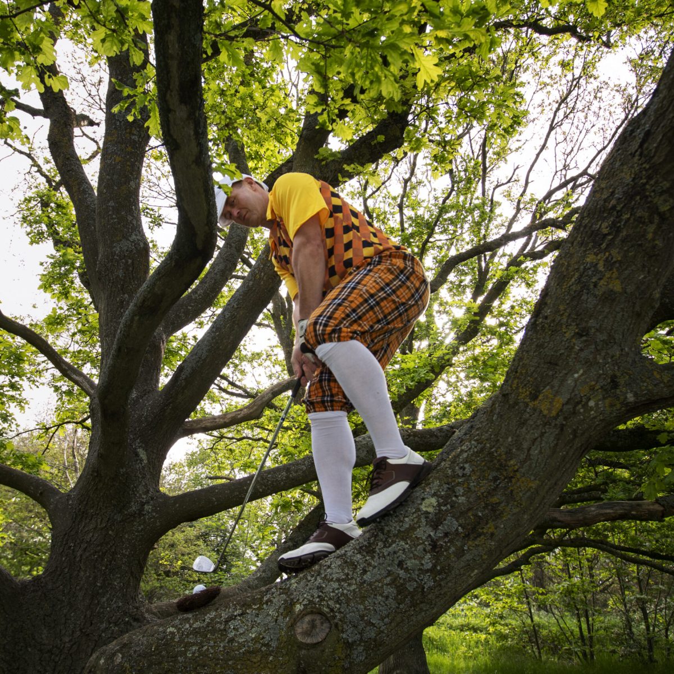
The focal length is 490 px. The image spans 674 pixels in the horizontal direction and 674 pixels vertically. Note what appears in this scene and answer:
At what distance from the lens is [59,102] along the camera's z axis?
5.36 metres

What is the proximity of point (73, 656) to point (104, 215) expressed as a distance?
3.68 metres

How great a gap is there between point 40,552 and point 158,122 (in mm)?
15000

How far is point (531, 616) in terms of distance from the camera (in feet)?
28.3

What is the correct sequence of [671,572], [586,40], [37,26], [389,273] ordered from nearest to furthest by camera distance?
[389,273] < [37,26] < [671,572] < [586,40]

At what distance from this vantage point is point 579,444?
1552 millimetres

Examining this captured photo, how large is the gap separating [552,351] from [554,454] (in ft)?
1.07

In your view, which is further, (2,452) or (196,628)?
(2,452)

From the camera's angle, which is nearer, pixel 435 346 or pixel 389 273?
pixel 389 273

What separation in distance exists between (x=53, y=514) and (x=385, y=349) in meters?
3.40

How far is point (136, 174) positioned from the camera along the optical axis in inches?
193

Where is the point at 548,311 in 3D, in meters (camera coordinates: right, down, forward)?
(0.71, -0.09, 1.65)

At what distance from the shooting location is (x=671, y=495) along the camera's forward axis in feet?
12.8

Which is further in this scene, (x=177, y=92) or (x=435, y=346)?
(x=435, y=346)

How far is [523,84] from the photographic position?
7363mm

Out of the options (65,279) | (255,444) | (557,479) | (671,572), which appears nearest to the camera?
(557,479)

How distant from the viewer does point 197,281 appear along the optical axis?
674 centimetres

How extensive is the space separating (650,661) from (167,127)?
9293mm

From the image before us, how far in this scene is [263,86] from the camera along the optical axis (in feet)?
17.4

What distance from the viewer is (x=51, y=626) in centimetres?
349

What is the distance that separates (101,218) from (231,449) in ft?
25.1

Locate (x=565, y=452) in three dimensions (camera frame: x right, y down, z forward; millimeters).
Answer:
(721, 363, 1541)

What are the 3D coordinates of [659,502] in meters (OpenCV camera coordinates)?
(2.44, 1.25, 3.71)
